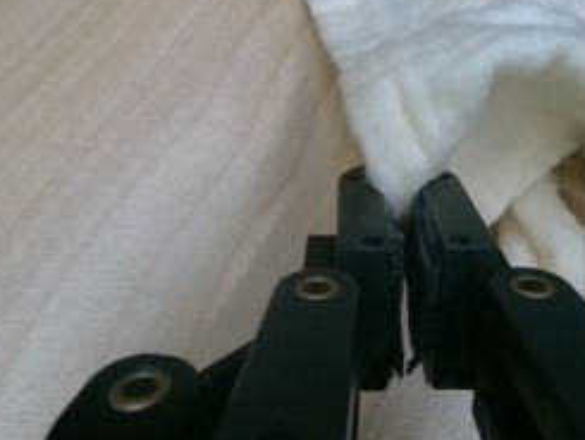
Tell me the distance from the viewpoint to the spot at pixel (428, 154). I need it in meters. Depth: 0.096 meters.
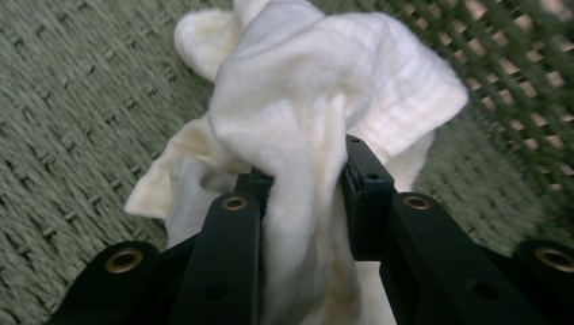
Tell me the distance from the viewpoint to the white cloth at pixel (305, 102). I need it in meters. Depth: 0.095 meters.
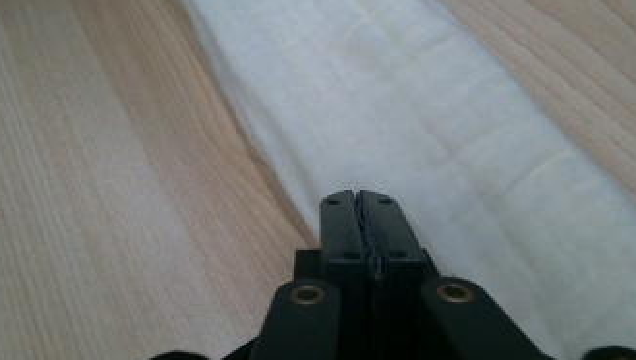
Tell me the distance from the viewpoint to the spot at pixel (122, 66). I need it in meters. Depth: 0.152 meters.
